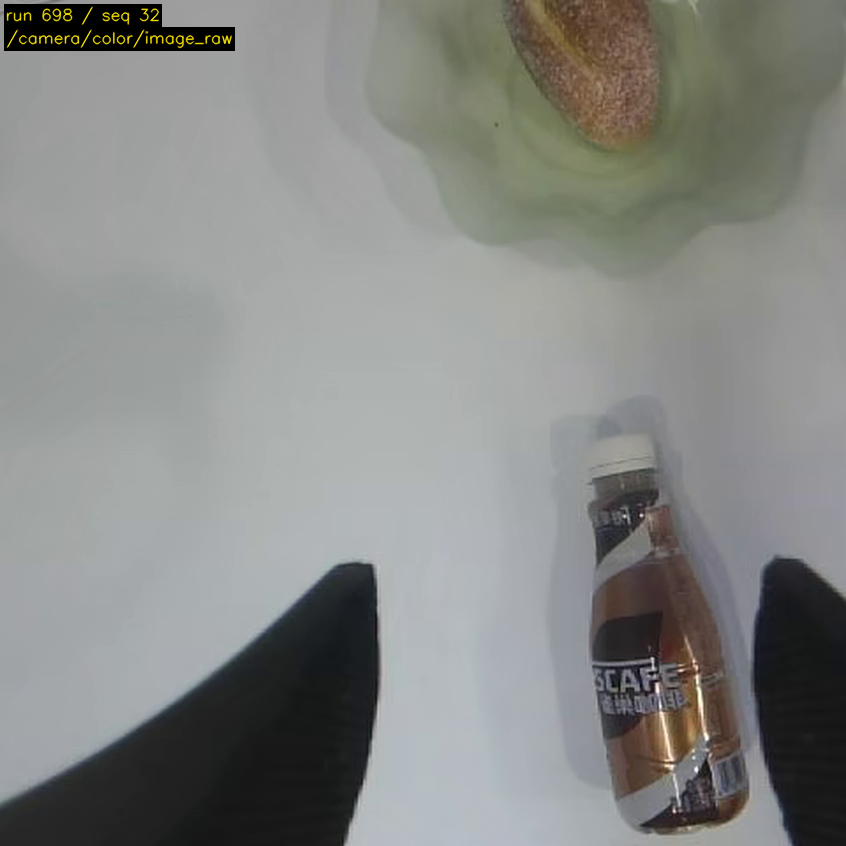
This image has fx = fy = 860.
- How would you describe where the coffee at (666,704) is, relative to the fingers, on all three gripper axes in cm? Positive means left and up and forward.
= [-4.4, -17.3, +18.6]
